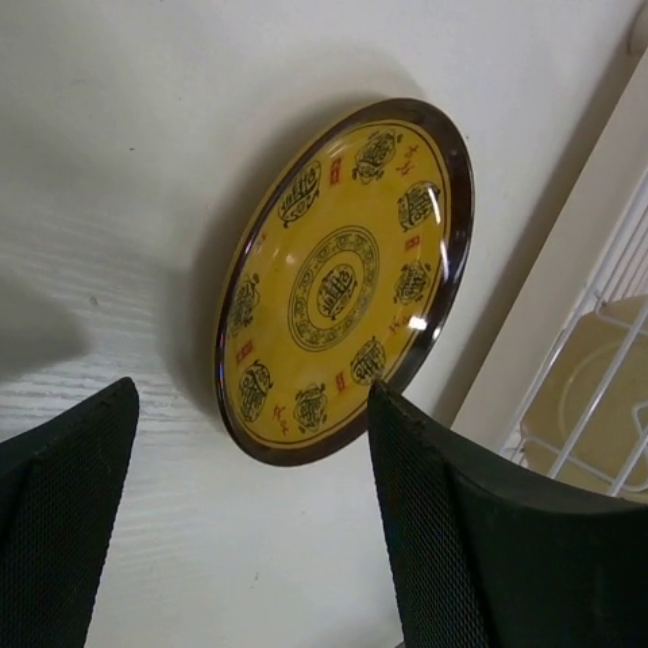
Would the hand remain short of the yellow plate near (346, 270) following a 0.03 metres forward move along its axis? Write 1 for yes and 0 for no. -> 1
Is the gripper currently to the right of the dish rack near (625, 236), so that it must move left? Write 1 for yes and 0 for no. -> 0
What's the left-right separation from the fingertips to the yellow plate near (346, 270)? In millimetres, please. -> right: 36 millimetres
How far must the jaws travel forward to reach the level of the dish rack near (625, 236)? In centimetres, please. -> 15.6 centimetres
